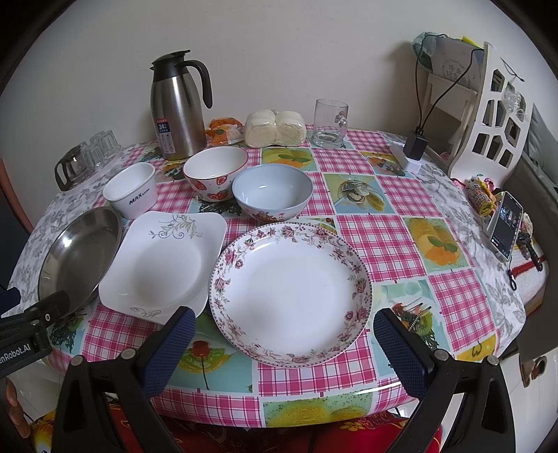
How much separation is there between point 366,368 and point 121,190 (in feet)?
1.66

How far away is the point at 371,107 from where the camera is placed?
57.0cm

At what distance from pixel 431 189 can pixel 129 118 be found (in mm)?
938

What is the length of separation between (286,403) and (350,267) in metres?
0.17

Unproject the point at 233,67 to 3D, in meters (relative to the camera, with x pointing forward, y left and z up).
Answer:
(0.450, 0.145, 0.522)

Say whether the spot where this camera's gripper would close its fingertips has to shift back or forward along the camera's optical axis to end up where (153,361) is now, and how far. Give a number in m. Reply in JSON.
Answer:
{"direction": "back", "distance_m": 0.068}

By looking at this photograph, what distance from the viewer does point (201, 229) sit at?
28.8 cm

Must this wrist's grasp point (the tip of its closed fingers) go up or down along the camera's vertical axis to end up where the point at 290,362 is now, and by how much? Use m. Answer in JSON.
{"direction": "down", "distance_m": 0.073}

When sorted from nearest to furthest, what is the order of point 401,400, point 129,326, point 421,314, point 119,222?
point 401,400
point 129,326
point 421,314
point 119,222

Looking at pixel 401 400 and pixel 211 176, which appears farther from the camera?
pixel 211 176

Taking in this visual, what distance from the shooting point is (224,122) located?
512 millimetres

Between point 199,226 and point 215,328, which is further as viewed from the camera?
point 199,226

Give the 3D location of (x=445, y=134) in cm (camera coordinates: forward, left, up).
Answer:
(62.0, -68.8, 47.3)

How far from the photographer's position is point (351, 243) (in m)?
0.30

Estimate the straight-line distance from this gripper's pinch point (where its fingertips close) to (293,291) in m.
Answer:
0.12

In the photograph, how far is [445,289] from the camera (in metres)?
0.25

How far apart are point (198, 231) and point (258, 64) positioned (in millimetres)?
535

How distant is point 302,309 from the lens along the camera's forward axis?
0.23m

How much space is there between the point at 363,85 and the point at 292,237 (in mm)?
606

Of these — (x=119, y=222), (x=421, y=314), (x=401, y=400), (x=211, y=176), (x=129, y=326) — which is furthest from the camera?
(x=211, y=176)

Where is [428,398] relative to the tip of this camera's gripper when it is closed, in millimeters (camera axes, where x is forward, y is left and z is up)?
(-88, -43, -10)

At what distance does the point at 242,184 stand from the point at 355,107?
1.779ft

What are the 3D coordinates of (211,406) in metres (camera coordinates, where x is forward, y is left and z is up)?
(0.161, 0.071, -0.161)

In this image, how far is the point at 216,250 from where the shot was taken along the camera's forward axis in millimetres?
259

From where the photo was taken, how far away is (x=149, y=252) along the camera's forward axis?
0.28 metres

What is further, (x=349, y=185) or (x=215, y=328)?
(x=349, y=185)

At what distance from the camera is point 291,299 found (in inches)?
9.51
